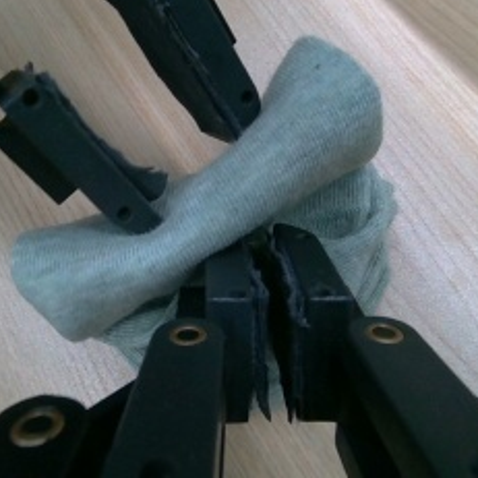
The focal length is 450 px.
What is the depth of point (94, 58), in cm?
15.3
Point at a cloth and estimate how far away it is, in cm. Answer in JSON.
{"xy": [90, 270], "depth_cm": 7.4}
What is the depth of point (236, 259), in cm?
7.2
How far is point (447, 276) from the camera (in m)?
0.122
